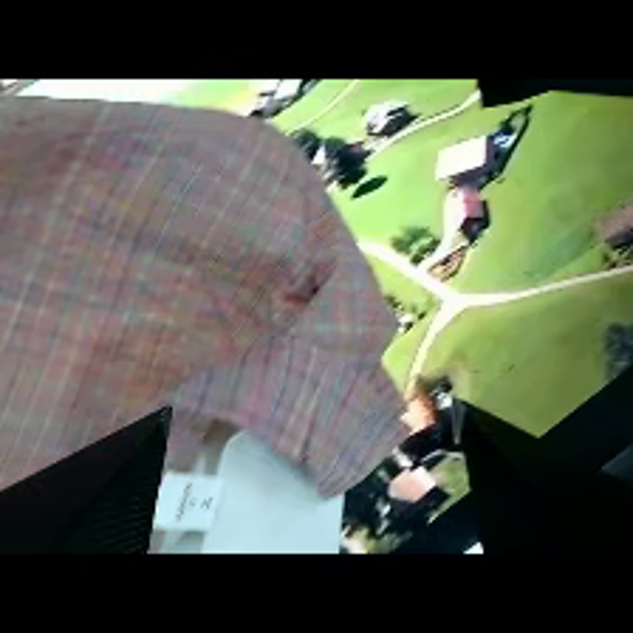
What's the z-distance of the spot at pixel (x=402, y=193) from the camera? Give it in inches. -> 15.5 inches
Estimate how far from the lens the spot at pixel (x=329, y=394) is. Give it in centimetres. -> 38.3 centimetres
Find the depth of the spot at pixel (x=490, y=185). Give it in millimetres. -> 406 millimetres
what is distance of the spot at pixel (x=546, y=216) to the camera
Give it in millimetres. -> 414 millimetres
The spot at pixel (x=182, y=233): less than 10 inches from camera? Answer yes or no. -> no
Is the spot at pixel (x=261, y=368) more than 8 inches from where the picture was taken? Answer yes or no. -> yes
